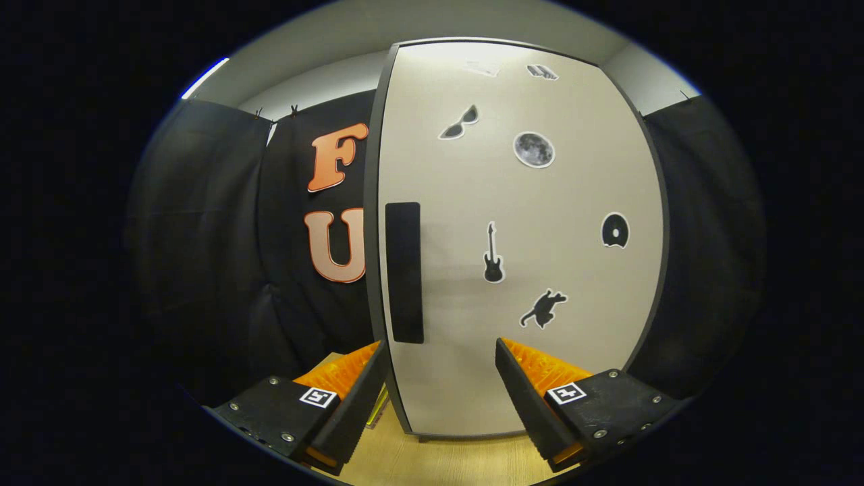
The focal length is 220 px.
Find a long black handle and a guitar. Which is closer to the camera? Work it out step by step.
Long black handle: pixel (403, 272), depth ≈ 17.2 cm
Guitar: pixel (491, 260), depth ≈ 19.7 cm
Compare the depths: 17.2 < 19.7
Answer: long black handle
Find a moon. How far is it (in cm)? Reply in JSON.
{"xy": [534, 148], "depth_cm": 17.7}
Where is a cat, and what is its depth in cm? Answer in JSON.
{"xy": [543, 308], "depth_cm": 19.7}
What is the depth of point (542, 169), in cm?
17.9
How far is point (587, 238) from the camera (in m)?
0.181
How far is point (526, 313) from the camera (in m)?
0.199
